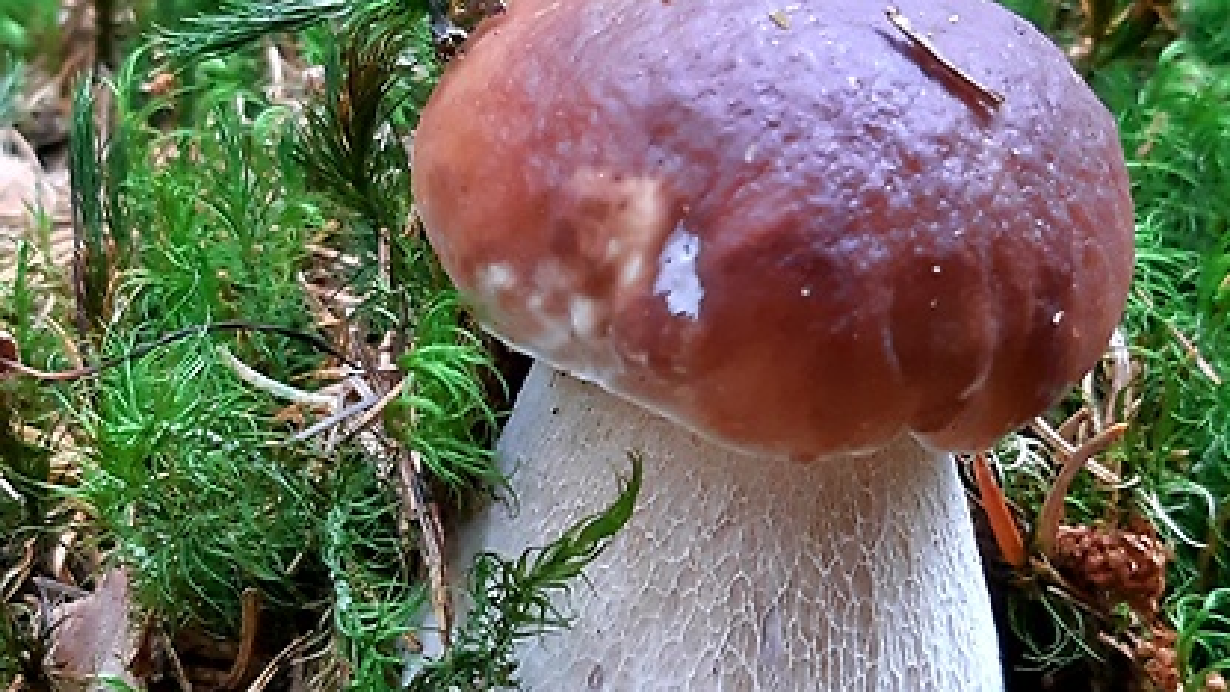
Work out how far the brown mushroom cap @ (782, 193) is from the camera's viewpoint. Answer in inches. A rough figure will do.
Depth: 9 in.
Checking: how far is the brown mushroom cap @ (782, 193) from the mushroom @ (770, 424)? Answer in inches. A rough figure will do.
Around 1 in, point to point.
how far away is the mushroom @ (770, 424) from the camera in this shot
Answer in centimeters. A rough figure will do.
24 cm, roughly.
